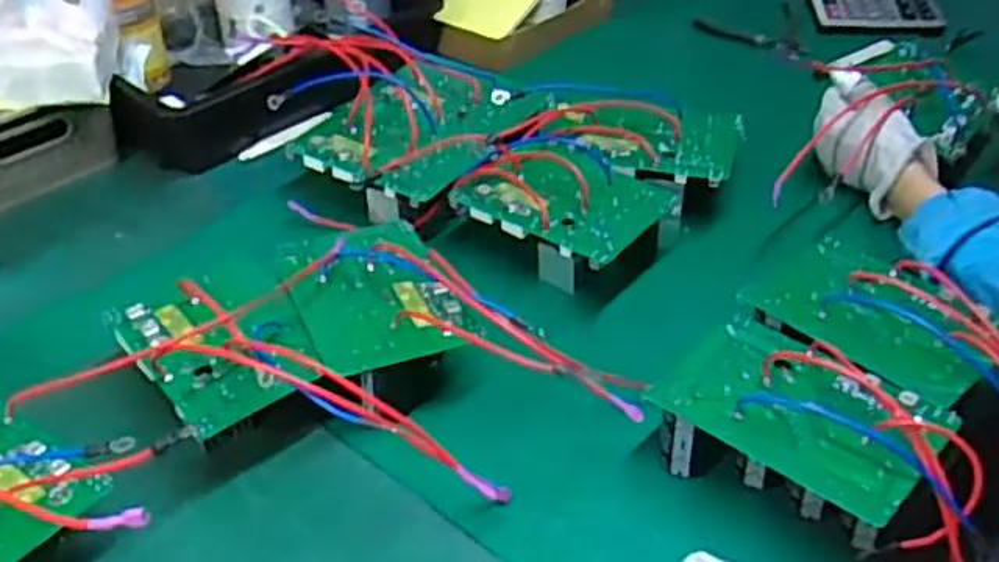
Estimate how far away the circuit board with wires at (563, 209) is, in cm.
81.6
